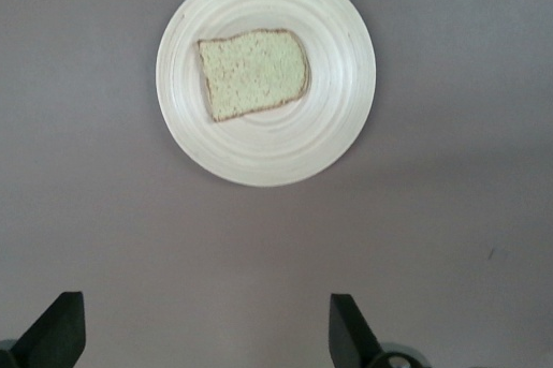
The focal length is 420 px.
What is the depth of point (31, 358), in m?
0.115
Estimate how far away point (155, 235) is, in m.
0.665
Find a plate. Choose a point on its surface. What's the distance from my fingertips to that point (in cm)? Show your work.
Where the fingertips would meet: pixel (207, 318), depth ≈ 16.4 cm
Plate: pixel (278, 146), depth ≈ 60.5 cm
Forward = object depth - fingertip depth = 60.5 - 16.4 = 44.1 cm
Right of the fingertips ≈ 7.6 cm
Down from the fingertips ≈ -8.4 cm
Total distance = √(forward² + right² + down²) = √(44.1² + 7.6² + (-8.4)²) = 45.5 cm
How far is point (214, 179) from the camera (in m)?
0.644
